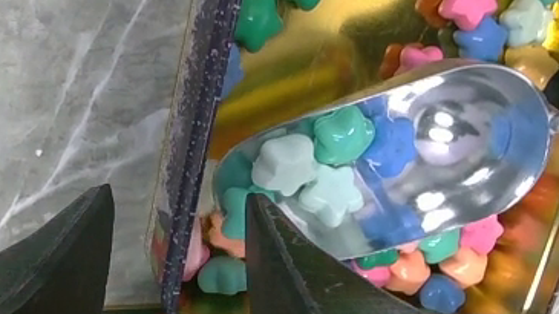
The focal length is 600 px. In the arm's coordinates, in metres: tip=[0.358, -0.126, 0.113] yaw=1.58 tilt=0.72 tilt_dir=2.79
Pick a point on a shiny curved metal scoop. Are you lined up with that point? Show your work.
Shiny curved metal scoop: at (484, 124)
Going straight down, the gripper lands at: (116, 124)
Gap right in the picture: about 0.118 m
Gap up in the picture: about 0.008 m
Picture right, in the arm's axes = (cos(yaw), sin(yaw)) = (cos(1.58), sin(1.58)) = (-0.009, 1.000)
Picture up, in the arm's axes = (-sin(yaw), cos(yaw)) = (-1.000, -0.009)
Move = gap right * picture right + gap up * picture up = 0.118 * (-0.009, 1.000) + 0.008 * (-1.000, -0.009) = (-0.009, 0.118) m
New position = tip + move = (0.358, -0.126) + (-0.009, 0.118) = (0.349, -0.008) m
Distance to move = sqrt((-0.009)^2 + 0.118^2) = 0.118 m
Lined up (within 0.02 m)? 0.118 >= 0.02, so no
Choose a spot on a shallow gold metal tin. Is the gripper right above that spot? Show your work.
Shallow gold metal tin: at (328, 52)
Going straight down, the gripper lands at: (116, 124)
Gap right in the picture: about 0.089 m
Gap up in the picture: about 0.028 m
Picture right, in the arm's axes = (cos(yaw), sin(yaw)) = (cos(1.58), sin(1.58)) = (-0.009, 1.000)
Picture up, in the arm's axes = (-sin(yaw), cos(yaw)) = (-1.000, -0.009)
Move = gap right * picture right + gap up * picture up = 0.089 * (-0.009, 1.000) + 0.028 * (-1.000, -0.009) = (-0.029, 0.089) m
New position = tip + move = (0.358, -0.126) + (-0.029, 0.089) = (0.329, -0.037) m
Distance to move = sqrt((-0.029)^2 + 0.089^2) = 0.094 m
Lined up (within 0.02 m)? 0.094 >= 0.02, so no
